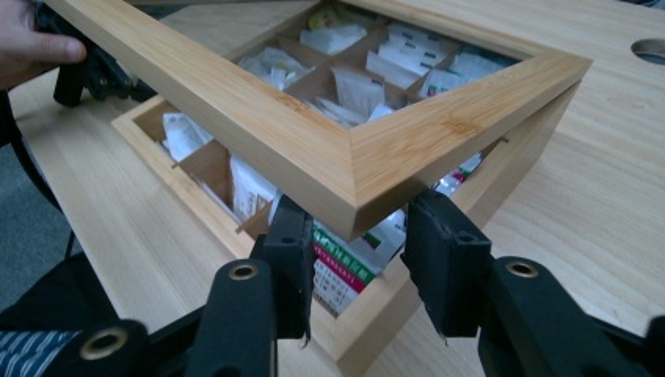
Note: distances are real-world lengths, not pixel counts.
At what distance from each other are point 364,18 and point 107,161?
0.908 ft

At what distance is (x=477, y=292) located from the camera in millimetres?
73

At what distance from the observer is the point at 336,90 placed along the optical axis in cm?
26.4

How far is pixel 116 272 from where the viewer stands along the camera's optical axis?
0.824ft

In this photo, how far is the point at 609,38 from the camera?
1.184 ft

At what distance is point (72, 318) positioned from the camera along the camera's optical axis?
31.0 centimetres

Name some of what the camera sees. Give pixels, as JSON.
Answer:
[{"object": "glass-paned bamboo lid", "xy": [259, 118]}]

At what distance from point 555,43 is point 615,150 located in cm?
16.0

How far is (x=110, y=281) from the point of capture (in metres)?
0.247

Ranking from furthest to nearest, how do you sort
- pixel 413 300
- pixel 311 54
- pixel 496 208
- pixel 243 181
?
pixel 311 54, pixel 496 208, pixel 243 181, pixel 413 300

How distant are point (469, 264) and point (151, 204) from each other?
0.282 meters

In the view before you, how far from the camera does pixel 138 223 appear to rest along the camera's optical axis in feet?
0.908

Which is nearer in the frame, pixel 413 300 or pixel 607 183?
pixel 413 300

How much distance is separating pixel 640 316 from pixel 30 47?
491 mm

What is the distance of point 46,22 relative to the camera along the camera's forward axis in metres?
0.302

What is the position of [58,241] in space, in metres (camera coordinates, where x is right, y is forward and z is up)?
(-0.859, 1.064, -0.163)

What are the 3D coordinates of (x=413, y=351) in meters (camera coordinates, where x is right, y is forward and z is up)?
(0.048, 0.198, -0.094)

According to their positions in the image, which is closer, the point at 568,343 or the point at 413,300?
the point at 568,343
